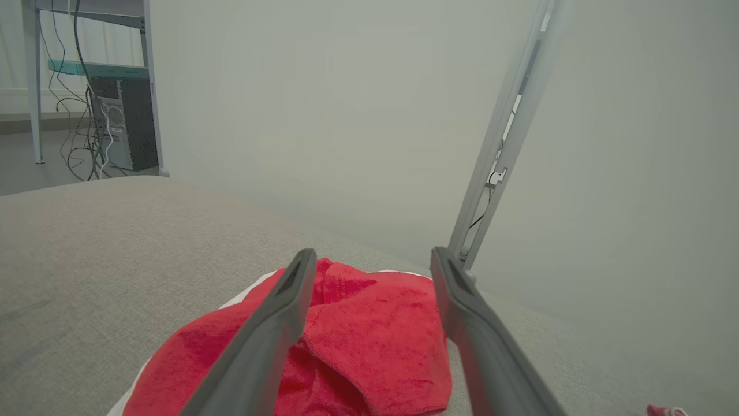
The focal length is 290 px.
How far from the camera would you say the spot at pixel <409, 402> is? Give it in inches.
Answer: 6.3 inches.
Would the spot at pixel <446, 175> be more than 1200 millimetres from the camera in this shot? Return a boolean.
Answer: False
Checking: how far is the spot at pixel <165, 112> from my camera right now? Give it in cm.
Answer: 86.5 centimetres.
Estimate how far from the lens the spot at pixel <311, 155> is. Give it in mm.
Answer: 738 millimetres.
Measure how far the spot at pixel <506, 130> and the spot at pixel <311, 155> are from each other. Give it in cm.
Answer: 46.0 centimetres.
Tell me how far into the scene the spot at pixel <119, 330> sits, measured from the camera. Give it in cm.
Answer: 22.4 centimetres.
